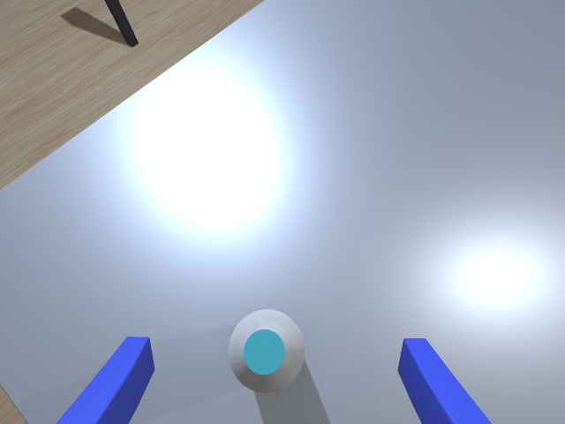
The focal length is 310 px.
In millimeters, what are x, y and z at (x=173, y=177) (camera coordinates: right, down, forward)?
(-167, -53, 469)

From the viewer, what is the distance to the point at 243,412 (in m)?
0.353

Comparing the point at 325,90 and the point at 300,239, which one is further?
the point at 325,90

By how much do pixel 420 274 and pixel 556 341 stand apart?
179mm

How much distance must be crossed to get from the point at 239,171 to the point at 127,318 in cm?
25.2

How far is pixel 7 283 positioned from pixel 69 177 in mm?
164

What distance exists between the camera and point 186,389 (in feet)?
1.184

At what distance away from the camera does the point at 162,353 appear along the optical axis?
1.231ft

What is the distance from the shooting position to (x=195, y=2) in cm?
182.3

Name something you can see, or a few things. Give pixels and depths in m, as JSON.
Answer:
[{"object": "bottle", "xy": [267, 351], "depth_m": 0.222}]

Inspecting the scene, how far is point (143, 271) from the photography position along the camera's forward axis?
1.355 ft

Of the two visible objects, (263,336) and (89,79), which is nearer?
(263,336)

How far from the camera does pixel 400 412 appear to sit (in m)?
0.355

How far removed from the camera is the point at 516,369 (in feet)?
1.227

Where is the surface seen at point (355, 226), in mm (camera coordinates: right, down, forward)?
(105, 21, 442)

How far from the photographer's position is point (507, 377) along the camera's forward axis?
37.0 centimetres

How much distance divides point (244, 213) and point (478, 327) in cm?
34.4

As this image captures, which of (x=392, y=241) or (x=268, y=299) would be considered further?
(x=392, y=241)
